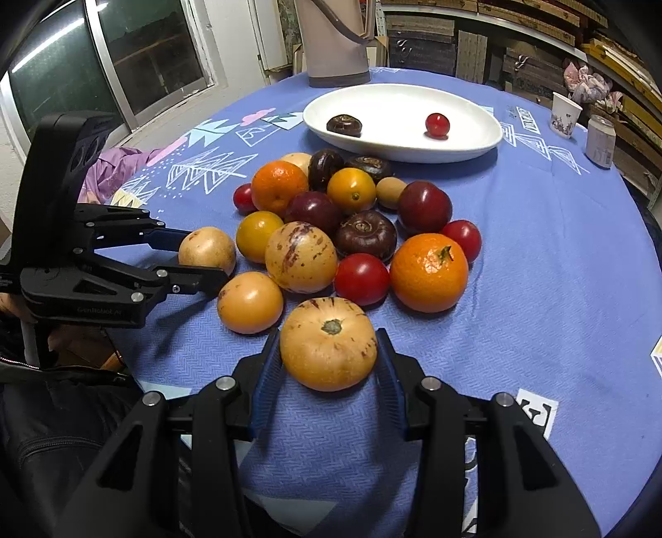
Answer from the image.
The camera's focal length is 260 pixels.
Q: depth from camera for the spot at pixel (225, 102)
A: Roughly 1182 mm
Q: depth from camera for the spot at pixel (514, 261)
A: Roughly 155 mm
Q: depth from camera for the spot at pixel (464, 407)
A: Roughly 66 mm
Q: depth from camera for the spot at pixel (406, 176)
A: Roughly 227 mm
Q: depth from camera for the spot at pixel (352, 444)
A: Roughly 104 mm
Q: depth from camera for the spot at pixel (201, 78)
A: Roughly 1034 mm
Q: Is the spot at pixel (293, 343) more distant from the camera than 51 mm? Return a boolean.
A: True
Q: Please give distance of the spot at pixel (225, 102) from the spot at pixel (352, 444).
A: Roughly 1661 mm
